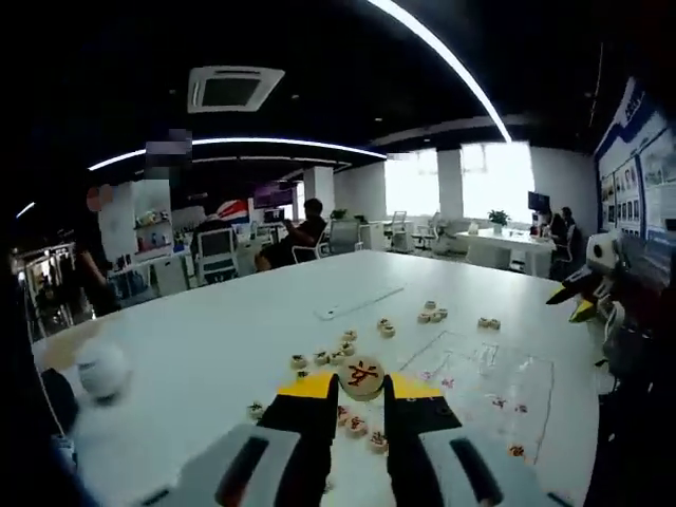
what is distance of the spot at pixel x=340, y=225 to the camera
Answer in cm. A rough figure will do. Don't use digits. Answer: Three hundred nineteen centimetres
Compare the depth of the spot at pixel x=448, y=327 and the spot at pixel x=305, y=139; which is closer to the camera? Answer: The spot at pixel x=448, y=327
How far does the spot at pixel x=251, y=99 lie from the point of view of this shot (cm)? A rough figure will do. Don't use digits. Answer: One hundred seventy-one centimetres
Tell me the distance from the viewpoint to the spot at pixel x=468, y=286. Answer in cm. A rough figure will do. Don't use digits. Answer: Sixty-four centimetres
Check which of the spot at pixel x=233, y=132 and the spot at pixel x=335, y=298 is farther from the camera. Answer: The spot at pixel x=233, y=132
